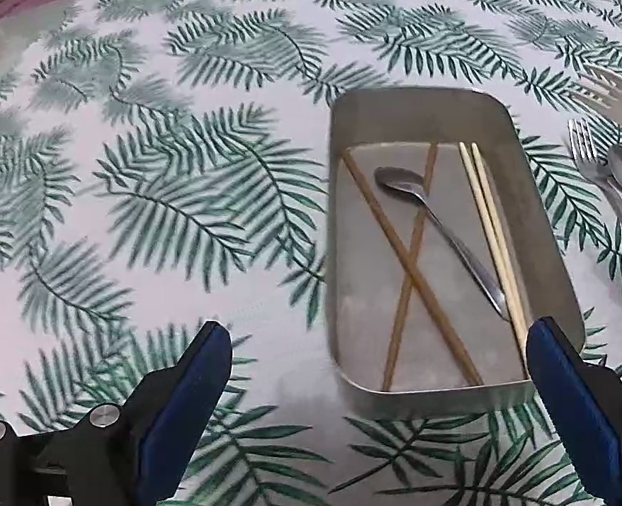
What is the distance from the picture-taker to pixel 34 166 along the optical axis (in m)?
0.36

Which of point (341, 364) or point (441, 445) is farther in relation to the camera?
point (341, 364)

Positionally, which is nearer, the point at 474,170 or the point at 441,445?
the point at 441,445

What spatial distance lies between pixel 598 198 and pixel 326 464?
0.894ft

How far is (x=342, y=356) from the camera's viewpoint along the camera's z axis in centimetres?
23.6

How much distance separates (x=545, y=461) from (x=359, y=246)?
0.564ft

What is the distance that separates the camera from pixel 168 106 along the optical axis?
0.38 meters

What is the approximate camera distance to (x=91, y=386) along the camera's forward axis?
237 millimetres

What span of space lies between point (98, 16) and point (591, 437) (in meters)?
0.74

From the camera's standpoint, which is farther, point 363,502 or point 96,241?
point 96,241

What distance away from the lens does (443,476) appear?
19.4cm

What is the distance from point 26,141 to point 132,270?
0.24 meters

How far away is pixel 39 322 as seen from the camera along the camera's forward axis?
0.26 m

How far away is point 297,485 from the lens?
7.88 inches

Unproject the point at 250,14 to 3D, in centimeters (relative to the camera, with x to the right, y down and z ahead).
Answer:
(-8.5, -29.2, 48.3)

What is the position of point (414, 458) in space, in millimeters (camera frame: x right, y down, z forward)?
(49, 107, 202)

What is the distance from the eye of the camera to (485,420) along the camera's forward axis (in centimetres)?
20.8

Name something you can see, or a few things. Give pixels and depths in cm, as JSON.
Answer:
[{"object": "metal tray", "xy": [343, 264], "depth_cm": 26.9}]
